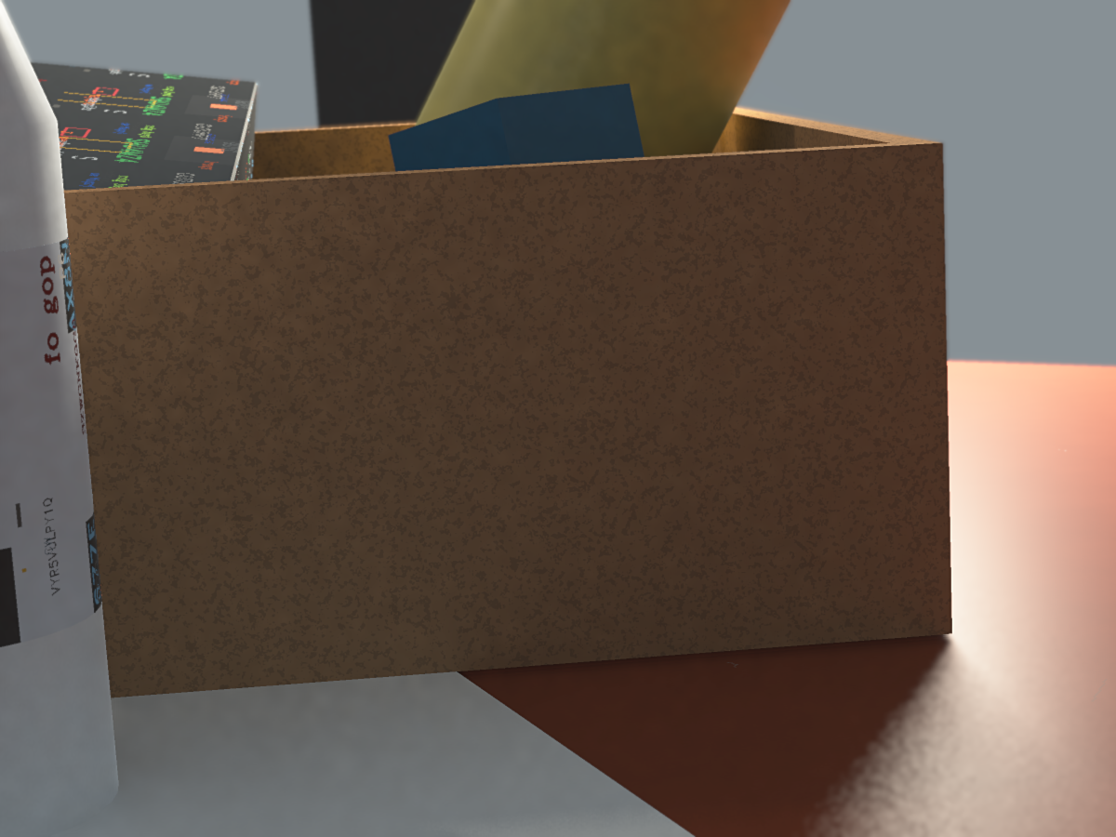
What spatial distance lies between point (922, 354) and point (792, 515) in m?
0.050

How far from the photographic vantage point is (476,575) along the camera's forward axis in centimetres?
50.7

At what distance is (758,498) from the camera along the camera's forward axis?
51.0 cm

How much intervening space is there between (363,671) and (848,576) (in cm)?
12.0

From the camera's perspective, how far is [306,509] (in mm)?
501

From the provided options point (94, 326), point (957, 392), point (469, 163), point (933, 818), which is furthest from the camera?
point (957, 392)

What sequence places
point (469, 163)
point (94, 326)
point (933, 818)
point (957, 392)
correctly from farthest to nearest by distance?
point (957, 392) > point (469, 163) > point (94, 326) > point (933, 818)

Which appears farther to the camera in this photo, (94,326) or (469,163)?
(469,163)

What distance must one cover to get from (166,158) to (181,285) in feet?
0.319

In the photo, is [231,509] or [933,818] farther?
[231,509]

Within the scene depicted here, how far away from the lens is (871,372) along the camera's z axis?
50.7 cm

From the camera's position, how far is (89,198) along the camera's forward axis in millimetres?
483

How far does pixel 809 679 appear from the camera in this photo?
1.620 feet

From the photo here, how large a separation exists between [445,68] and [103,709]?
0.992 feet

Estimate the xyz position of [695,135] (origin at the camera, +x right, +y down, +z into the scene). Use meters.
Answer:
(0.043, -0.088, 0.660)

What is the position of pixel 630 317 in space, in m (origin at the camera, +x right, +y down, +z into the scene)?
(0.017, -0.024, 0.500)

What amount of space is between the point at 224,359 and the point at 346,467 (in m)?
0.038

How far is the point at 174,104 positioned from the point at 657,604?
258 mm

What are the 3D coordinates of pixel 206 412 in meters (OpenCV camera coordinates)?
(-0.082, -0.001, 0.494)

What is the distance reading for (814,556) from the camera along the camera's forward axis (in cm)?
51.4

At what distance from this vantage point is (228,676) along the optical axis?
1.660 feet

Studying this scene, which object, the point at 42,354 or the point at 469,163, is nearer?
the point at 42,354

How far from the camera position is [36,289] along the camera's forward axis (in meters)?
0.405
